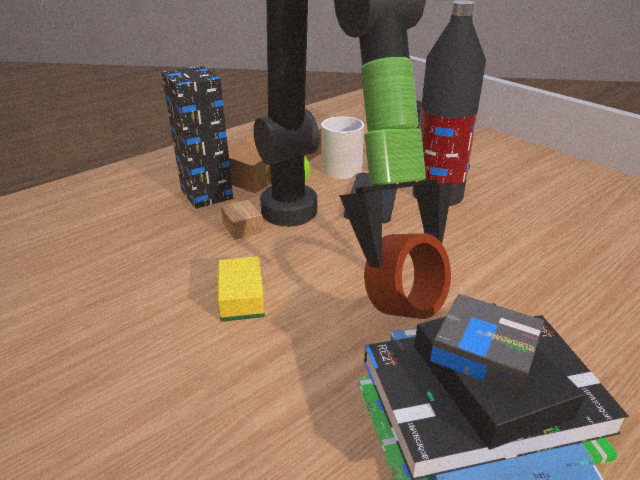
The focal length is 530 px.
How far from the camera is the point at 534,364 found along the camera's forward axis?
0.475m

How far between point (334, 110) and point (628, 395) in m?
0.908

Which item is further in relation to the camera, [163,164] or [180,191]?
[163,164]

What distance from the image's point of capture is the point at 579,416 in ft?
1.533

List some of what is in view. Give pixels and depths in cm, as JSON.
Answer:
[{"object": "box", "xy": [199, 134], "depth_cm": 83.3}, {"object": "bottle", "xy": [452, 100], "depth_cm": 79.7}]

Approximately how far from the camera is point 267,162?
2.629 ft

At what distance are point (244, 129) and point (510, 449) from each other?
0.905 m

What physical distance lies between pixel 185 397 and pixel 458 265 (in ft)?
1.351

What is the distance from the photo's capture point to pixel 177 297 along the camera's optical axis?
0.703 metres

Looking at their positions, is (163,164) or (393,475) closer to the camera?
(393,475)

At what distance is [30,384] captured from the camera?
0.581m

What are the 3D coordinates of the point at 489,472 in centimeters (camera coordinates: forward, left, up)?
(45.1, -14.3, -19.6)

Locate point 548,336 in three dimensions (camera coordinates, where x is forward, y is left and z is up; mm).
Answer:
(550, -235, -99)

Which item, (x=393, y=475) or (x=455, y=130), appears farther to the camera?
(x=455, y=130)

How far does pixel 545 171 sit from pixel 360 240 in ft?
1.895

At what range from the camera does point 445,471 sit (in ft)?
1.477

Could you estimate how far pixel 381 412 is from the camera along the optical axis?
53.7cm

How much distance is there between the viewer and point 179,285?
724mm
